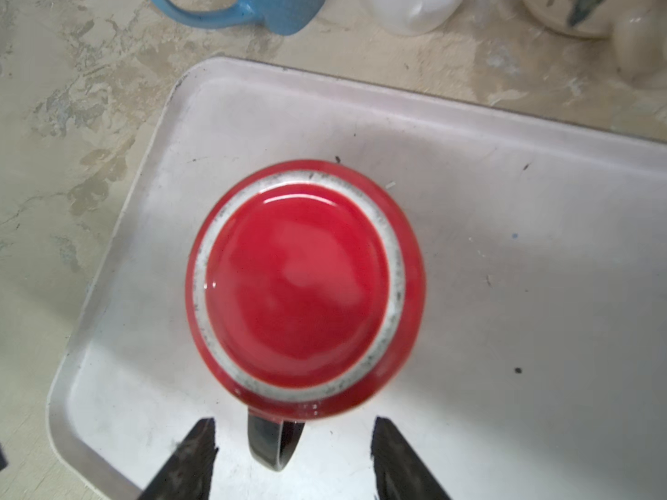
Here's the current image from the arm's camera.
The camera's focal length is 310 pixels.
Operator: If your eyes travel down the frame, which of the blue mug at column 282, row 11 or the red mug at column 340, row 296 is the final one they meet?
Robot: the red mug
Operator: Judging sizes from this photo as if everything were the same distance away, would you underestimate or overestimate the size of the red mug at column 340, row 296 relative to the blue mug at column 282, row 11?
Robot: overestimate
Operator: If someone denied that the red mug at column 340, row 296 is nearer the camera than the blue mug at column 282, row 11, would they be right or wrong?
Robot: wrong
Operator: Rotate this image 180 degrees: would the blue mug at column 282, row 11 then appear higher than the red mug at column 340, row 296?
Robot: no
